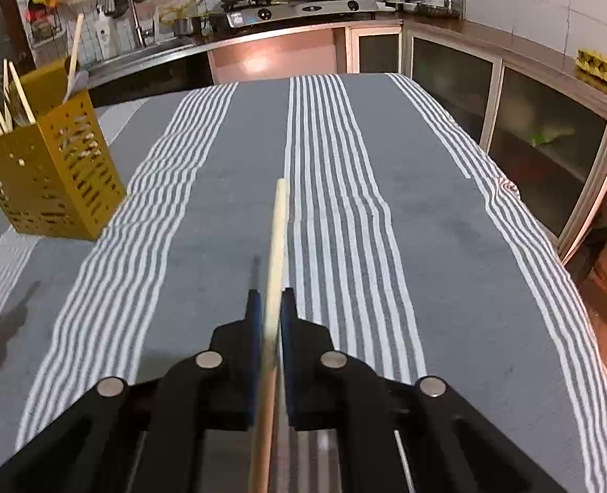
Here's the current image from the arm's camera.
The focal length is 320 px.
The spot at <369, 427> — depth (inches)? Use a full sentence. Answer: Measured from the camera, the spot at <369, 427> is 2.3in away.
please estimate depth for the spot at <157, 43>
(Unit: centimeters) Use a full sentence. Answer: Seen from the camera, the spot at <157, 43> lies at a depth of 113.6cm.
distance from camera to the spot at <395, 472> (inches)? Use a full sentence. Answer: From where the picture was taken, the spot at <395, 472> is about 1.8in away.
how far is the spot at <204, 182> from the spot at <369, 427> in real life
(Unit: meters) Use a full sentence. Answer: The Euclidean distance from the spot at <369, 427> to the spot at <204, 182> measures 0.289m.
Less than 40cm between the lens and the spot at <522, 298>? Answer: Yes
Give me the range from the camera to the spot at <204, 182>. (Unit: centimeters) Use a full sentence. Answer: The spot at <204, 182> lies at roughly 30.4cm from the camera.
